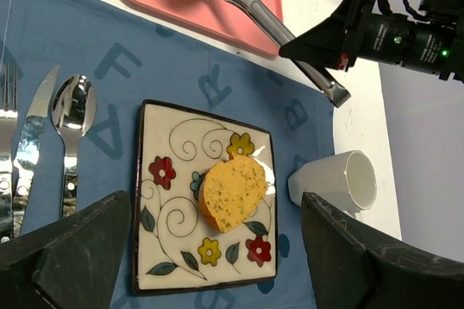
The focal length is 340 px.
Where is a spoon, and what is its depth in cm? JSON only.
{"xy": [74, 105], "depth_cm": 33.4}
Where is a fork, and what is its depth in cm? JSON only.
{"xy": [2, 115], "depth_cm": 30.3}
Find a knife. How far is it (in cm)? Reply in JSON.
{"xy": [27, 157], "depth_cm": 31.0}
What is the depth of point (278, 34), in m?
0.467
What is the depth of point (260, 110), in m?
0.529
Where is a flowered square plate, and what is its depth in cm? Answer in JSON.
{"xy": [182, 255], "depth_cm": 38.6}
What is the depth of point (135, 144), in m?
0.384
